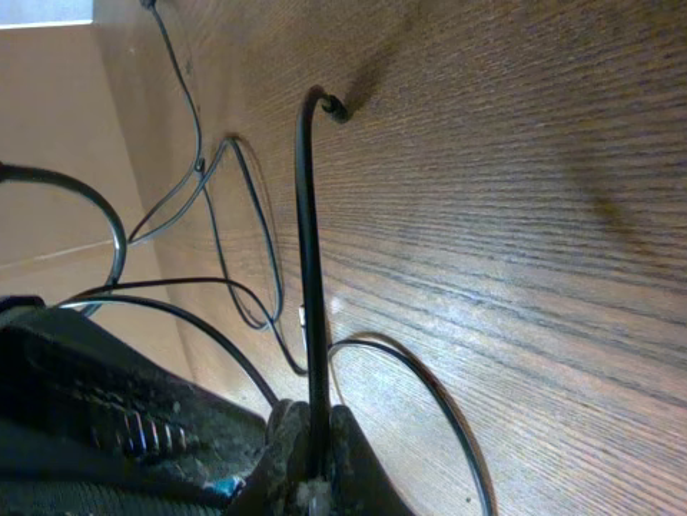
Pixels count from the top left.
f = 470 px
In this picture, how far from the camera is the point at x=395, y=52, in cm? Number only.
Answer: 15.8
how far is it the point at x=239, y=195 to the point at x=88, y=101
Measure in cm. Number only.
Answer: 74.4
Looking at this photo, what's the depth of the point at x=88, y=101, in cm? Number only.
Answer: 90.2
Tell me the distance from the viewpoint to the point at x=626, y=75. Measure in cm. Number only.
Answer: 9.8
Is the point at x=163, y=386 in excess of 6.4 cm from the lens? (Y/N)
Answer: Y.
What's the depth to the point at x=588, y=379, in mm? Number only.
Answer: 127
